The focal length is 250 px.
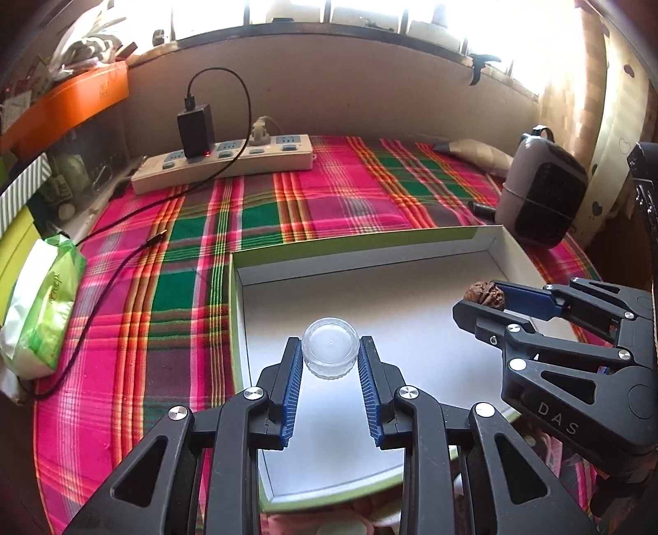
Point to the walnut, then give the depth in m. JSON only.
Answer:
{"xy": [483, 294], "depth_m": 0.130}

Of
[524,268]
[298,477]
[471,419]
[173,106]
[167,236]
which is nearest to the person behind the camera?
[471,419]

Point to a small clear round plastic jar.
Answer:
(330,346)

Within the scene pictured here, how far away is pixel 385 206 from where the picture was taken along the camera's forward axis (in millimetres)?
257

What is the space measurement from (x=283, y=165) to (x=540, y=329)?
0.329m

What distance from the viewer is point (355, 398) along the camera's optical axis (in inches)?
5.29

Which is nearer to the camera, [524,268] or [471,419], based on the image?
[471,419]

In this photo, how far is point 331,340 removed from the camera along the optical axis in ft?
0.375

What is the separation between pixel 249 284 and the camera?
176 mm

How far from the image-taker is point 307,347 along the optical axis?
0.112 metres

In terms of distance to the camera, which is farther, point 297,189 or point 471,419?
point 297,189

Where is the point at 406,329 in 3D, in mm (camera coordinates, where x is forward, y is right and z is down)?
(165, 53, 34)

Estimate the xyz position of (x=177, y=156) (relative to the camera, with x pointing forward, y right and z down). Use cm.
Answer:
(27.7, -21.0, -17.2)

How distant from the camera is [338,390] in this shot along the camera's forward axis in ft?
0.449

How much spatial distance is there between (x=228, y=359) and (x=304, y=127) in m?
0.413

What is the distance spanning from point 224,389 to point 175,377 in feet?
0.117

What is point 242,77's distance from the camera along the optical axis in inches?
12.24

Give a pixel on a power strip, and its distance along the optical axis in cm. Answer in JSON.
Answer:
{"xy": [222, 163], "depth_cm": 26.6}

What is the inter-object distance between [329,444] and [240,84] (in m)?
0.492

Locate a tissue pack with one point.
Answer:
(41, 313)

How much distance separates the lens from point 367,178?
0.979ft

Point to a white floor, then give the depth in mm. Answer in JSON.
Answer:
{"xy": [370, 302], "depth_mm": 177}
